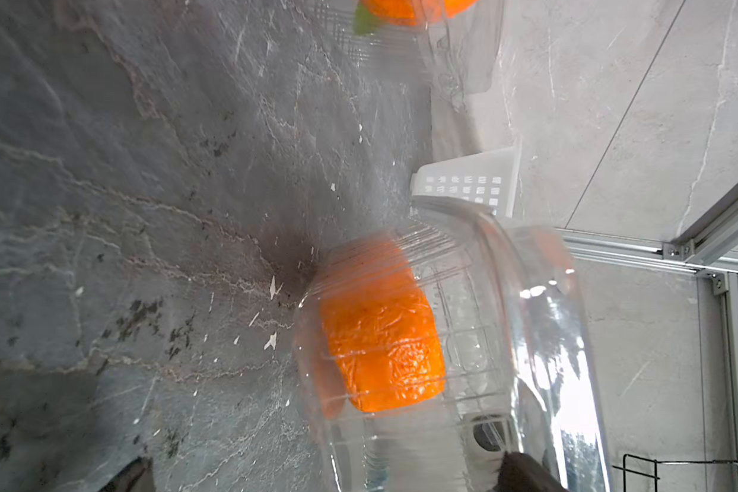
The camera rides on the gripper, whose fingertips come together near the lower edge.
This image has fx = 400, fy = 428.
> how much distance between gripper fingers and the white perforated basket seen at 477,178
365 mm
